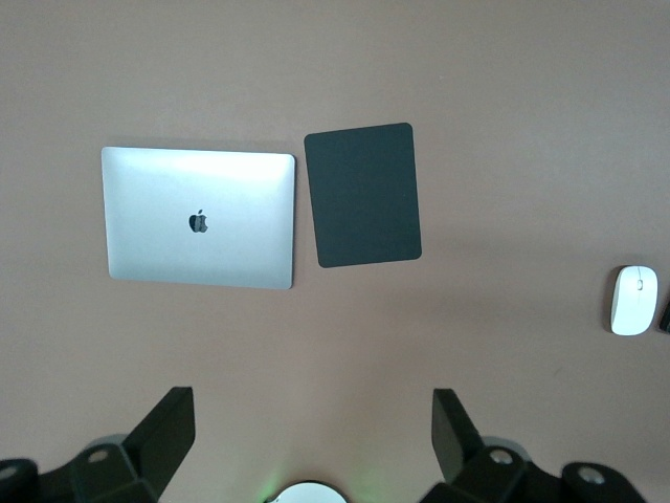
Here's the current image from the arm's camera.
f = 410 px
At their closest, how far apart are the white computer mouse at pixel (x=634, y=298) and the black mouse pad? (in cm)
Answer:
29.7
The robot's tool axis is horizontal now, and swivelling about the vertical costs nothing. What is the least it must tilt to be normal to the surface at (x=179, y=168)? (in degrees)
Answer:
89
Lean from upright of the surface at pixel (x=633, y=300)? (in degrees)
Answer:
87
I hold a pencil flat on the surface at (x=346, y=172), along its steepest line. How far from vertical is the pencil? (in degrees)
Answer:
89
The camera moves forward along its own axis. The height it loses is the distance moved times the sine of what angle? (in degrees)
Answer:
79
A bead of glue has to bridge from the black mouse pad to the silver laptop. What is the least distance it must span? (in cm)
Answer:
1.8
